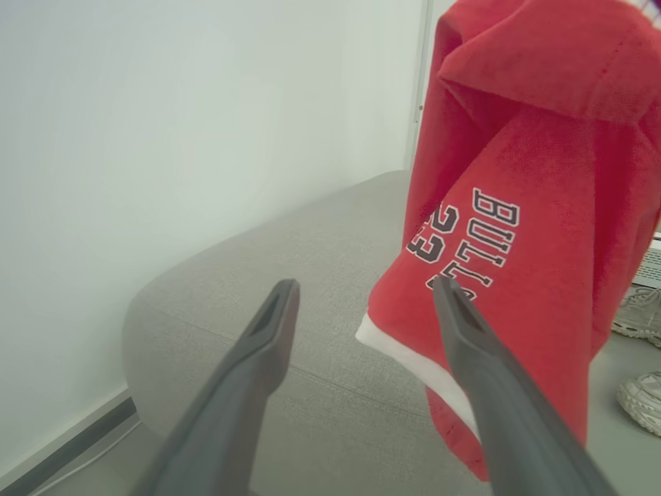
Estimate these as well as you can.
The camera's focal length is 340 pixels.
Can you tell how far the spot at pixel (x=293, y=56) is from the camera?
Answer: Roughly 0.823 m
The spot at pixel (x=12, y=24) nearer to the lens than the spot at pixel (x=238, y=55)? (yes/no)
Answer: Yes
How far back from the lens is the spot at pixel (x=90, y=47)?
Answer: Roughly 0.505 m
whats closer to the camera the spot at pixel (x=138, y=40) or the spot at pixel (x=353, y=353)
Answer: The spot at pixel (x=353, y=353)
Find the distance between the spot at pixel (x=17, y=204) and the camera.
Answer: Roughly 0.491 m
How far are the spot at pixel (x=138, y=40) and the spot at pixel (x=12, y=24) from each other?
Answer: Roughly 0.161 m
The spot at pixel (x=353, y=353) is how far from the spot at pixel (x=293, y=56)?
Answer: Roughly 0.734 m
